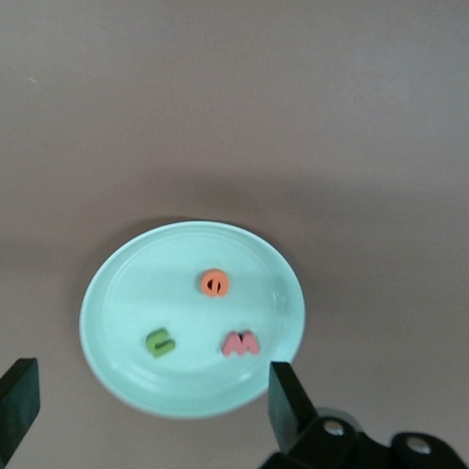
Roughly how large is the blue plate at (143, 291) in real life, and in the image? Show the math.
True size ~ 19.6 cm
Opposite edges: (80, 319), (304, 319)
Size in pixels = 304 - 80 = 224 px
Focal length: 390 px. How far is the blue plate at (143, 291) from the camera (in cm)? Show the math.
Depth = focal length * true size / size in pixels = 390 * 19.6 / 224 = 34.1 cm
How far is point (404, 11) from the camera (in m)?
0.30
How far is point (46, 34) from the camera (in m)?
0.29
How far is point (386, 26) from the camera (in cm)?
30.2
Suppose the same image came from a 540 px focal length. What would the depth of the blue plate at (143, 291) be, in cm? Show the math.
Depth = focal length * true size / size in pixels = 540 * 19.6 / 224 = 47.2 cm
